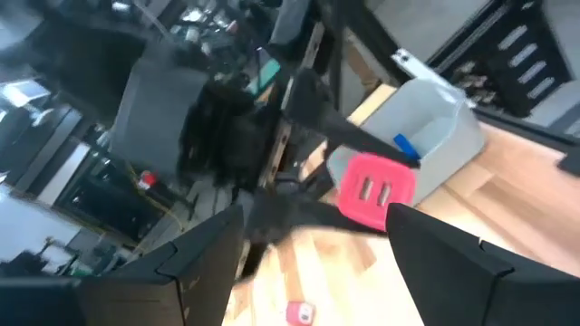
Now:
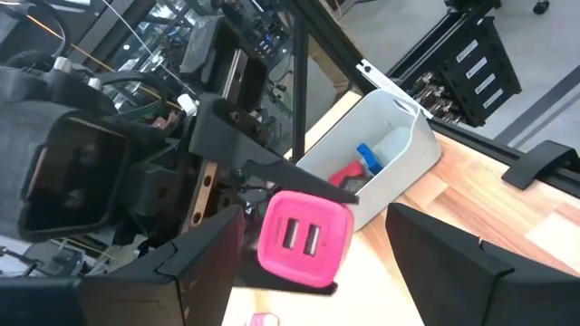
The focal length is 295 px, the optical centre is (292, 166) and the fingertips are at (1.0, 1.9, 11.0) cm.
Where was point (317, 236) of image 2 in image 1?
[388, 192]
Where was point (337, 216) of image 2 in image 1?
[406, 177]
